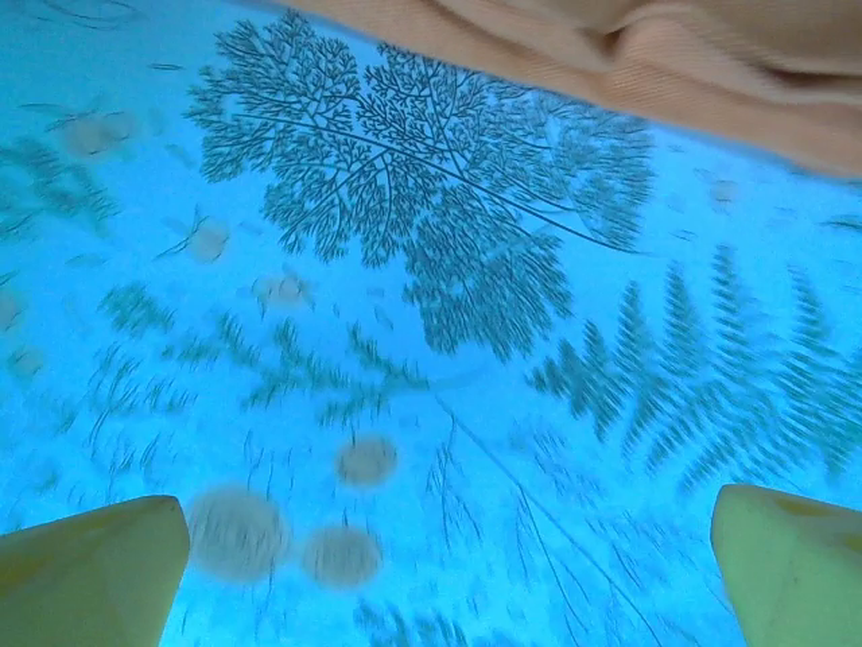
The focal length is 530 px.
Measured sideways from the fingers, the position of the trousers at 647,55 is 6.1 cm to the right.
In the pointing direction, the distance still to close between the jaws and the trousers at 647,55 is 10.7 cm.
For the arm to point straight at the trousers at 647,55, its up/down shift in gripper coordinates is 7.6 cm up.
